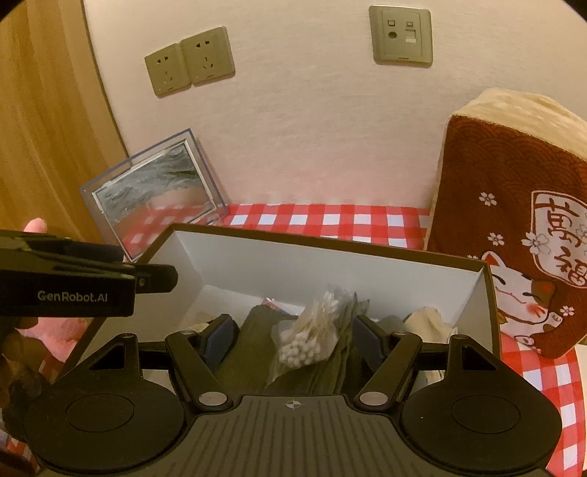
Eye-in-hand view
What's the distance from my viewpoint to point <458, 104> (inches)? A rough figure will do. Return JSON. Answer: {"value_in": 12}
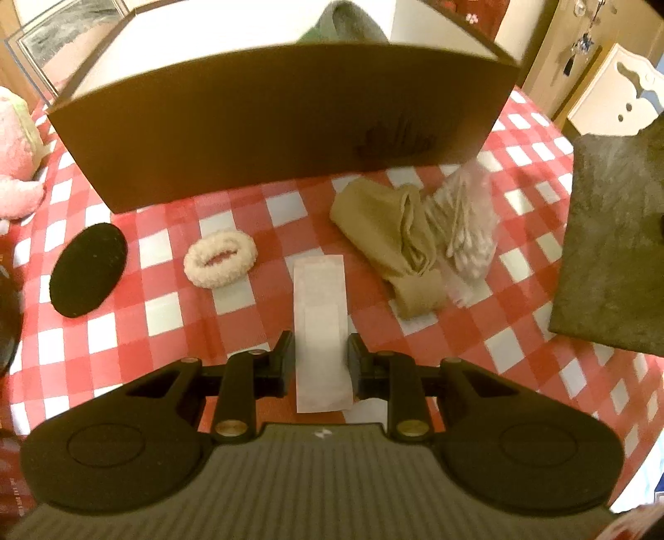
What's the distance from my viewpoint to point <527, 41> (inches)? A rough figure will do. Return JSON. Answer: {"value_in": 24}
